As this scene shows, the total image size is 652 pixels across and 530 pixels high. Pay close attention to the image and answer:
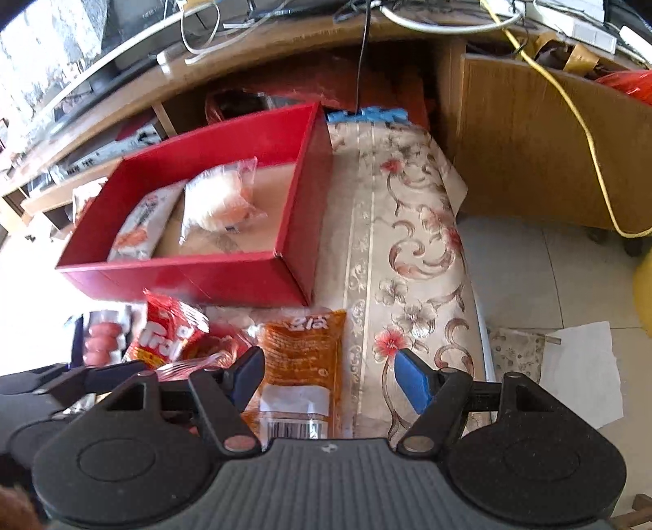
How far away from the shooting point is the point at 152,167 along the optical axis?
32.9 centimetres

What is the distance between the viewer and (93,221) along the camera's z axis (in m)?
0.28

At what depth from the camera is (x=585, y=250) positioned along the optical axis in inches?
17.99

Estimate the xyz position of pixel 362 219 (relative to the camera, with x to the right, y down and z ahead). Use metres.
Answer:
(0.029, -0.055, 0.255)

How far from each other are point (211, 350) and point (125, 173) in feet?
0.94

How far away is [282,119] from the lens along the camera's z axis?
27.1cm

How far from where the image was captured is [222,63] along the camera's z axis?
10.49 inches

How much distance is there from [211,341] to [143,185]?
0.27 metres

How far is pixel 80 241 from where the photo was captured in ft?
0.86

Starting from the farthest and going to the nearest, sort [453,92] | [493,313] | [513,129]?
[493,313], [453,92], [513,129]

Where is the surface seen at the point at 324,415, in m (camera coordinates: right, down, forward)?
(-0.003, 0.065, 0.140)

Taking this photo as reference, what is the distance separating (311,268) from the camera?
0.22m

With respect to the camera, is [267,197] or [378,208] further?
[267,197]

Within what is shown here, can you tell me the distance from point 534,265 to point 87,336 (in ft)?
2.24

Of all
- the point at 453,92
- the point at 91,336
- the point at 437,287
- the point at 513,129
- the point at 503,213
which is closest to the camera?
the point at 437,287

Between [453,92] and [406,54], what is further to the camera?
[406,54]

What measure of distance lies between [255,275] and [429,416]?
5.63 inches

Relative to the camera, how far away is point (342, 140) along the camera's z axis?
311 millimetres

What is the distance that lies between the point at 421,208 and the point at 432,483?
0.761 feet

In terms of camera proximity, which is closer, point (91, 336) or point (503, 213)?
point (91, 336)

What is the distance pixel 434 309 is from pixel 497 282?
35.1cm

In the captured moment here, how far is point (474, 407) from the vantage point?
8.3 centimetres

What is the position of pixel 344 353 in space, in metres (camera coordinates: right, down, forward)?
(0.010, 0.047, 0.203)
